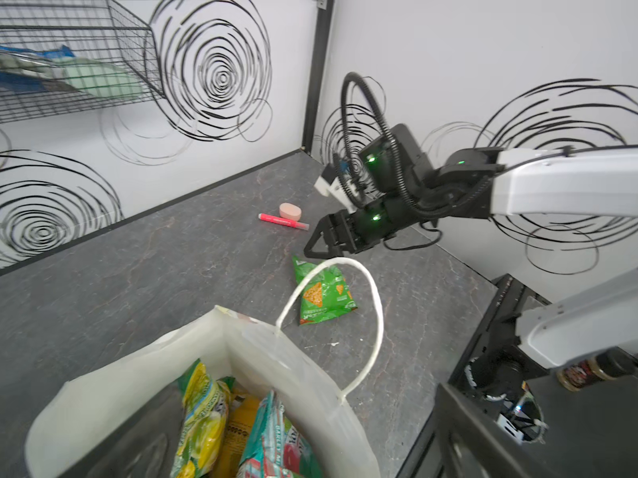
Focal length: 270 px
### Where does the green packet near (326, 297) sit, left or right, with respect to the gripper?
The green packet near (326, 297) lies to the gripper's right.

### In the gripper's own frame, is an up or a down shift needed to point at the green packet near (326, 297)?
In gripper coordinates, the vertical direction toward the green packet near (326, 297) is down.

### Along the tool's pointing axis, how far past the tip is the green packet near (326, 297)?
Moving straight along its axis, the tool tip reaches the level of the green packet near (326, 297) after 35.7 cm.

